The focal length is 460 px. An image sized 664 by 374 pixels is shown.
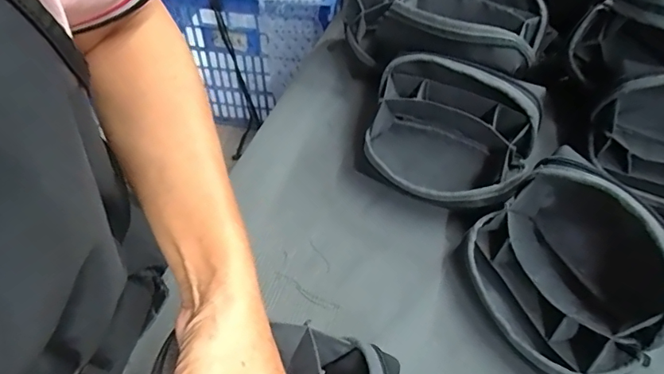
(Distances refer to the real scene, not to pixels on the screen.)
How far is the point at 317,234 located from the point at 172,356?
0.224 meters

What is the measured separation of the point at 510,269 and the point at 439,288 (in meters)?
0.068

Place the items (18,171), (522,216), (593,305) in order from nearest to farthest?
(18,171) → (593,305) → (522,216)

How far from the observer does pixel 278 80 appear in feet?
5.690

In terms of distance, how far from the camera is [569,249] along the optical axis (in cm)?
38.3

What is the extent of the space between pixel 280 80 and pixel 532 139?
138.1 cm

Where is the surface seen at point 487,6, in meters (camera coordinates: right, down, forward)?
(0.186, -0.213, 0.547)

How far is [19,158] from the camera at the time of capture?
0.171m

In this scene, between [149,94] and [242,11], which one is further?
[242,11]

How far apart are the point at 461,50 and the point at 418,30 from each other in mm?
52

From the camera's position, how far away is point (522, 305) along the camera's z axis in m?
0.374

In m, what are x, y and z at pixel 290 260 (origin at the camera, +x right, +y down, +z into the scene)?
(-0.038, 0.070, 0.439)

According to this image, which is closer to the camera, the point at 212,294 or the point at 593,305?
the point at 212,294

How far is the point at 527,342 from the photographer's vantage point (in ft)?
1.115

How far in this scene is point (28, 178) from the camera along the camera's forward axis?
0.175 meters

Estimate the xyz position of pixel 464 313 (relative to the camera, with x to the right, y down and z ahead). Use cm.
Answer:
(11.9, 11.3, 40.0)

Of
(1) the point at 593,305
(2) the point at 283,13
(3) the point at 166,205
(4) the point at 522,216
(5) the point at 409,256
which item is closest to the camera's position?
(3) the point at 166,205

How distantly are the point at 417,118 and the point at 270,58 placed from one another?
4.268 ft

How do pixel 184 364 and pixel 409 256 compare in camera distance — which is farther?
pixel 409 256

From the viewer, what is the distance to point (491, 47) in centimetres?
46.8

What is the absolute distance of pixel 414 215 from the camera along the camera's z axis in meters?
0.488

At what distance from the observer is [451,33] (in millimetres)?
478
